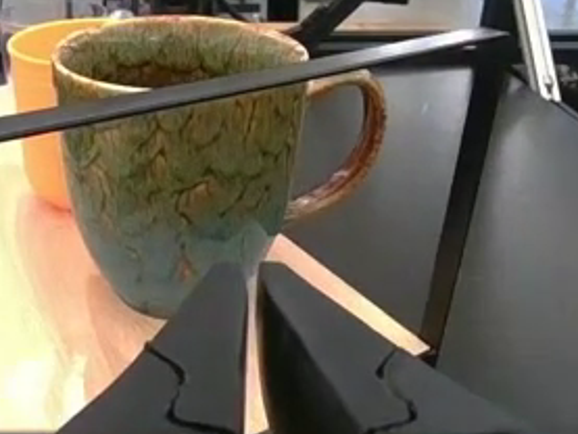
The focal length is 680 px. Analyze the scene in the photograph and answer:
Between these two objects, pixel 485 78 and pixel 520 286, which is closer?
pixel 485 78

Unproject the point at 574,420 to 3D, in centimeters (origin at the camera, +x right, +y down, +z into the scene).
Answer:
(13.5, 9.7, 35.2)

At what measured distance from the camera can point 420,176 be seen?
55.2cm

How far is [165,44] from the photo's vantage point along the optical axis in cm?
31.3

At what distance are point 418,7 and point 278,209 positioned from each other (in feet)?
2.850

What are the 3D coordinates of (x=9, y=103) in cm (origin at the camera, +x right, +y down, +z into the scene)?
(-22.3, -9.0, 51.0)

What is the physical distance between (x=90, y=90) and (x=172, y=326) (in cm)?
17.3

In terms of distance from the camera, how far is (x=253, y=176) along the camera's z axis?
0.259 m

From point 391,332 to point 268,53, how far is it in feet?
0.447

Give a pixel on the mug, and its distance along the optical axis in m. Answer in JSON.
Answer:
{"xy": [203, 153], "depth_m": 0.241}

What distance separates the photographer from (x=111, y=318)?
301mm

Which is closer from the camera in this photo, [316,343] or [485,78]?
[316,343]

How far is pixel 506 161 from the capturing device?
23.14 inches

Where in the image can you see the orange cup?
(38, 80)

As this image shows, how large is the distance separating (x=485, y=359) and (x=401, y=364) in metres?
0.325

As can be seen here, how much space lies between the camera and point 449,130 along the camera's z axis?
634 millimetres

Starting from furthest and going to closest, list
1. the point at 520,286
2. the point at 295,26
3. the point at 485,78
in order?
1. the point at 295,26
2. the point at 520,286
3. the point at 485,78

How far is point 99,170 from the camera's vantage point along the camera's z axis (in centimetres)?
25.0

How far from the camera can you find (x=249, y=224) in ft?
0.892
